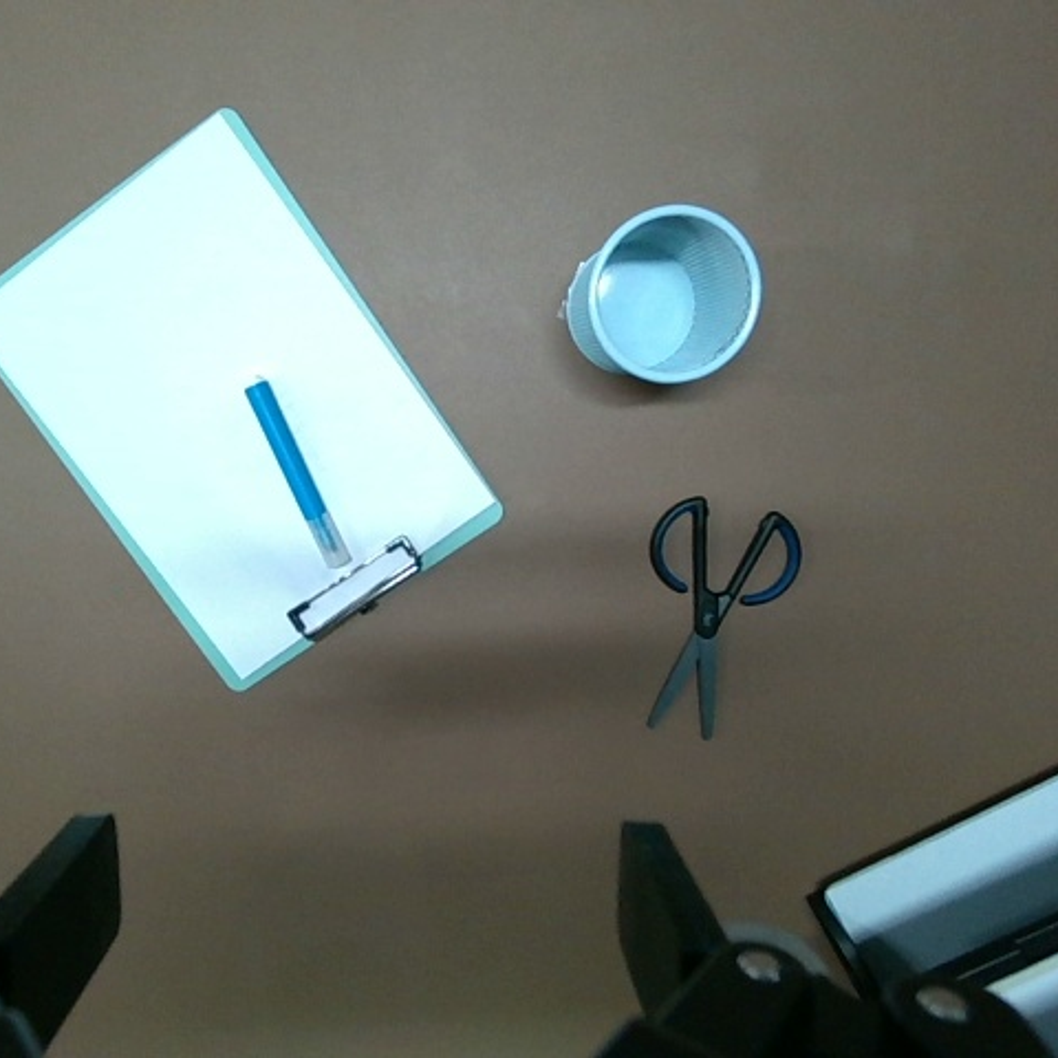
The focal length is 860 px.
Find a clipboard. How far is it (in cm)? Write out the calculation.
Pixel: (219, 397)
Edge pixels: (91, 208), (371, 608)
Apparent size = √((371 − 91)² + (608 − 208)²) = 488 px
Real size ≈ 31.2 cm
Depth = focal length × real size / apparent size = 860 × 31.2 / 488 = 55.0 cm
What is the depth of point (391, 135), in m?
0.526
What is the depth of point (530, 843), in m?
0.595
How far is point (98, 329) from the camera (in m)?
0.547
